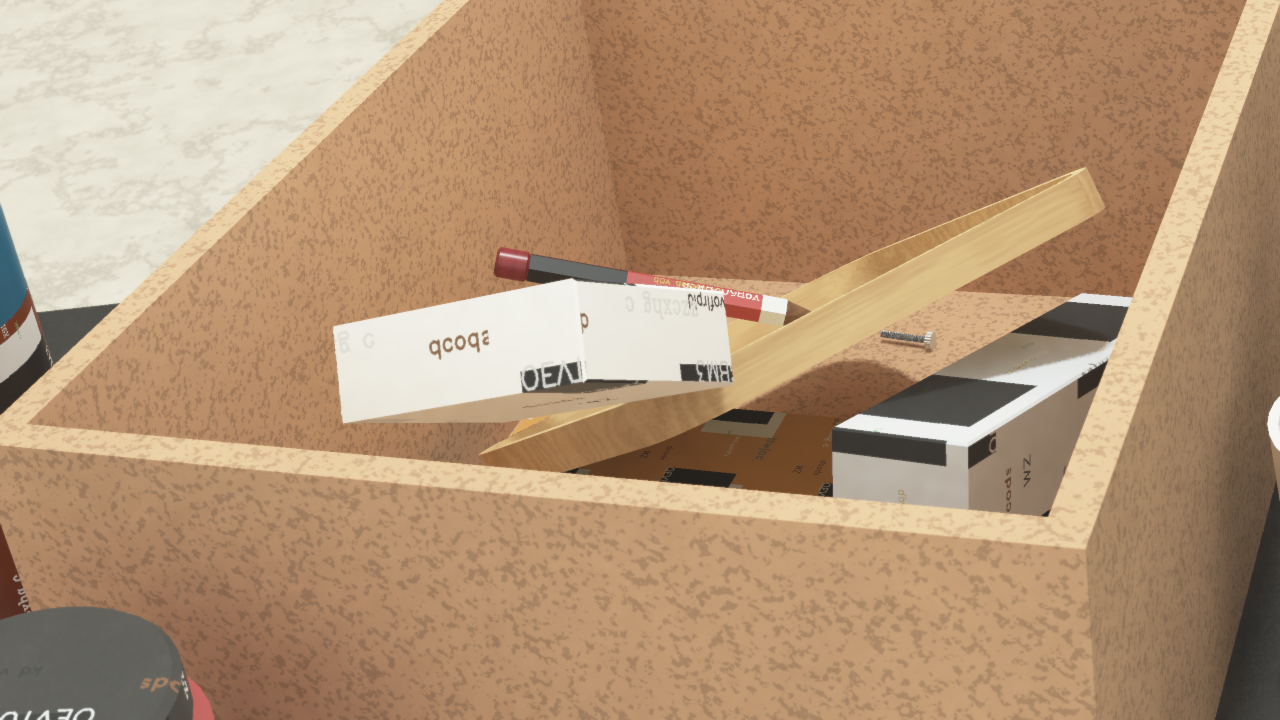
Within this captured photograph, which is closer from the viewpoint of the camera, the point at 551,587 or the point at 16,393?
the point at 551,587

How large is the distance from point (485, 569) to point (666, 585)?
0.049 m

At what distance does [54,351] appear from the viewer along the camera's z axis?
1.022 metres

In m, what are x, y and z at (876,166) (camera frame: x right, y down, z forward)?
(0.095, -0.078, 0.924)

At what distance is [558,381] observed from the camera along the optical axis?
59.7 cm

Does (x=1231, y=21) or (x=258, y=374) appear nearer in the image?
(x=258, y=374)

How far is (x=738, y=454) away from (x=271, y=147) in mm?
2199

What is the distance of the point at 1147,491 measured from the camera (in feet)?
1.859

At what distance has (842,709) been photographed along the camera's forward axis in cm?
55.1

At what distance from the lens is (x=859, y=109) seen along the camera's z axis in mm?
913

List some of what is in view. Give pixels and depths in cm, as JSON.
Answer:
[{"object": "bolt", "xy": [925, 339], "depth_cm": 90.1}, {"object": "tray", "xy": [816, 326], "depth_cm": 68.3}]

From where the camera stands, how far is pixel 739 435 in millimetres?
823

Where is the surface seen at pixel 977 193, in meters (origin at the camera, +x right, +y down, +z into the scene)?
(0.134, -0.066, 0.913)

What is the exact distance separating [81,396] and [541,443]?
0.536ft

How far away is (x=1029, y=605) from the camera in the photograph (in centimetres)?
51.4

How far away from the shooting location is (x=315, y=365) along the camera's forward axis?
758 mm

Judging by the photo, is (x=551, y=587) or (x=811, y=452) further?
(x=811, y=452)

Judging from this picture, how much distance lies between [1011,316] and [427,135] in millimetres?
253
